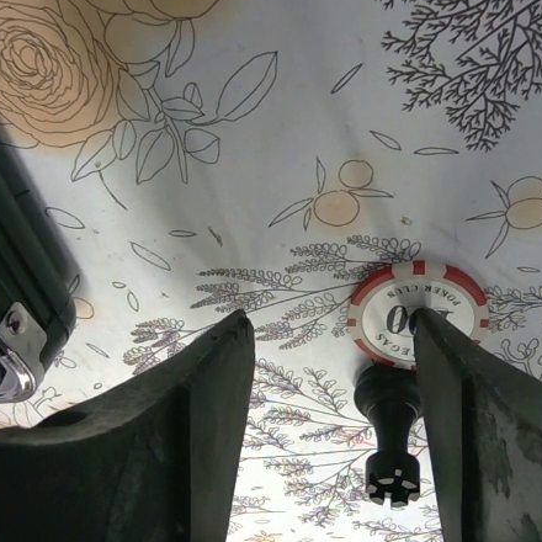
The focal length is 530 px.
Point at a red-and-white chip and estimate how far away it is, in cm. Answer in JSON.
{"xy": [413, 285], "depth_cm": 14.5}
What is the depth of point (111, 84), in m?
0.12
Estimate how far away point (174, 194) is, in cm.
13.7
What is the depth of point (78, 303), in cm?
16.3
